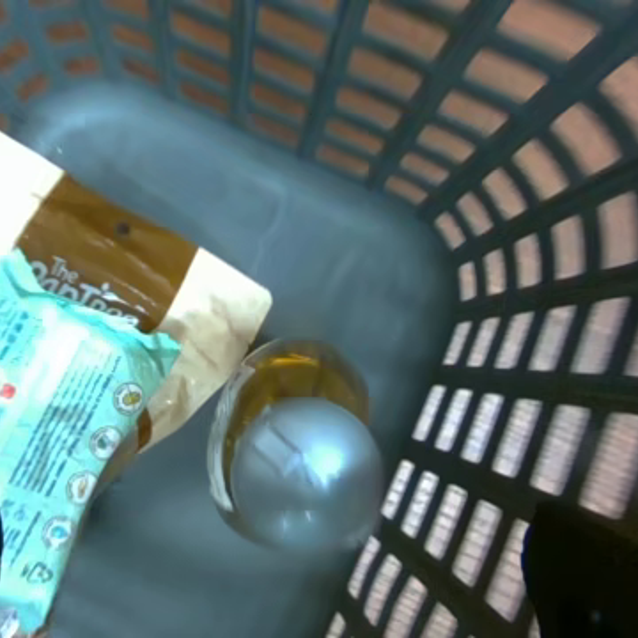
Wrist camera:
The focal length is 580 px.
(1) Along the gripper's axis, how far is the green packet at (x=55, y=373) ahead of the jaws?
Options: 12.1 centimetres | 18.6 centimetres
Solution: 12.1 centimetres
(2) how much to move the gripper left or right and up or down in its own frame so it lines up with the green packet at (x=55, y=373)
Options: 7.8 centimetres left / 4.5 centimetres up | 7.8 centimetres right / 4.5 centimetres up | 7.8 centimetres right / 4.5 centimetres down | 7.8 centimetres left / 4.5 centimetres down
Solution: 7.8 centimetres left / 4.5 centimetres down
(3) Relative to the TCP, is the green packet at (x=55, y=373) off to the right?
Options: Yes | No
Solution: No
